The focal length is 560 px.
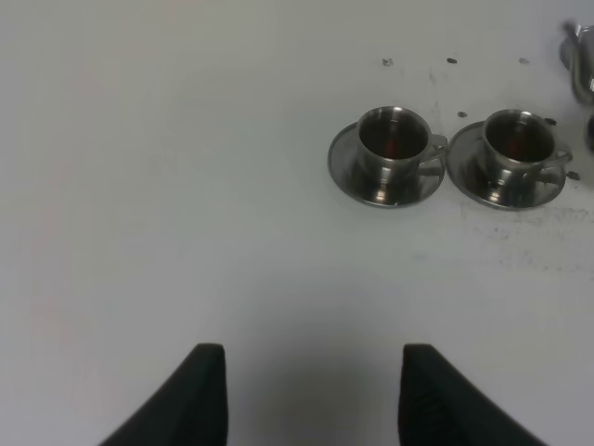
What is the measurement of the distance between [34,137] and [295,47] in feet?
0.80

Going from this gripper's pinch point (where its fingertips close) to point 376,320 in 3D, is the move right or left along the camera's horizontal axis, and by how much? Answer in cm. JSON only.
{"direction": "right", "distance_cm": 4.6}

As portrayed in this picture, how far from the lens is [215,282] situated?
0.39 m

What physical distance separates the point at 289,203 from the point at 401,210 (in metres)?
0.09

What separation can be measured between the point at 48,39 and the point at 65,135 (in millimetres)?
132

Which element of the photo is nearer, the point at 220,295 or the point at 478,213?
the point at 220,295

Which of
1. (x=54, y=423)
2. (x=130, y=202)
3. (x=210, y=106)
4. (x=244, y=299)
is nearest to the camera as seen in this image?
(x=54, y=423)

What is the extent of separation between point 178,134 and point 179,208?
7.7cm

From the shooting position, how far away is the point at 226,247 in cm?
40.1

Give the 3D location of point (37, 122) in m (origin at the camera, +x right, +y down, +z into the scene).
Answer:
(-0.217, -0.085, 0.467)

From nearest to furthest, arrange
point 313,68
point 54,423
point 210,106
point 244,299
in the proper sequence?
point 54,423, point 244,299, point 210,106, point 313,68

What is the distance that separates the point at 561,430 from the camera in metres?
0.33

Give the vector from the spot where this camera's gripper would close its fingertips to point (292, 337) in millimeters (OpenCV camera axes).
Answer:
(-9, 42, 240)

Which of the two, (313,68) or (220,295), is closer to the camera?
(220,295)

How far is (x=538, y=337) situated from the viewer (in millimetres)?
369

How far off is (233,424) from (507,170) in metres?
0.26

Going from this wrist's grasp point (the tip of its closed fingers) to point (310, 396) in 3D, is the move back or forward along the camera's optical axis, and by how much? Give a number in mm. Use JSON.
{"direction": "forward", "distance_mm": 218}

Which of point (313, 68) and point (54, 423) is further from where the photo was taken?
point (313, 68)

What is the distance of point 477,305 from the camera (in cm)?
38.2

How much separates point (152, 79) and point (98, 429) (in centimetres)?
30.3

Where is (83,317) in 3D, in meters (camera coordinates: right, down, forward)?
(-0.142, 0.059, 0.367)

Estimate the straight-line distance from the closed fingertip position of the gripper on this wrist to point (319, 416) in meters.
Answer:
0.23

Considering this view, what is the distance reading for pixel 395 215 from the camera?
424 millimetres

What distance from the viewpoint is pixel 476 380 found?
351 millimetres

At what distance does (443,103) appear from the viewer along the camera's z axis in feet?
1.63

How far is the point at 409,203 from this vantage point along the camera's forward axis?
0.42 metres

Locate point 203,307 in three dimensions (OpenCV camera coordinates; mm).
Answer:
(-65, 54, 374)
